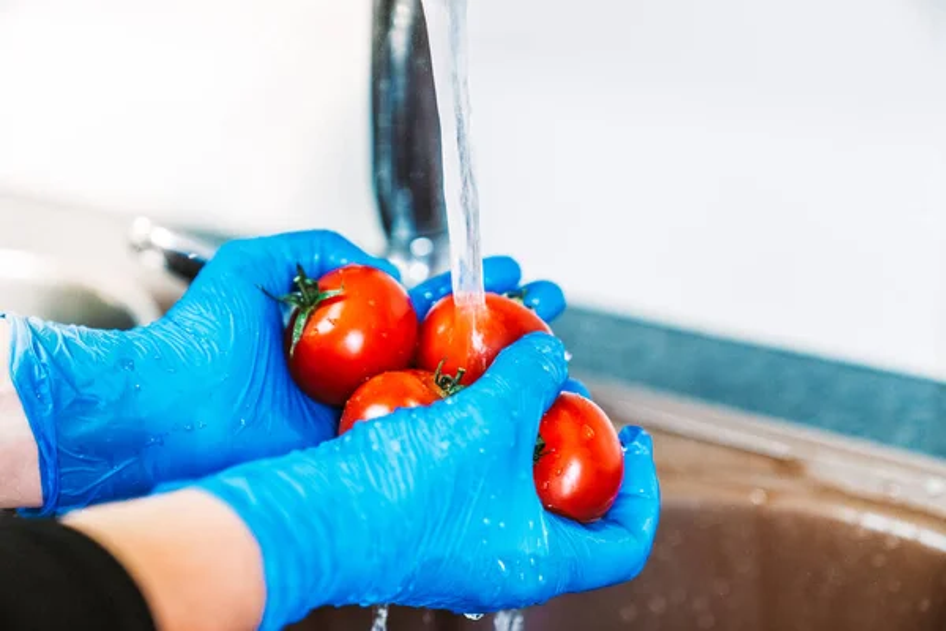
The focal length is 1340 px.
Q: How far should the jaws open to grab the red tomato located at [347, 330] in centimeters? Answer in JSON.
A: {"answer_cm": 5.4}
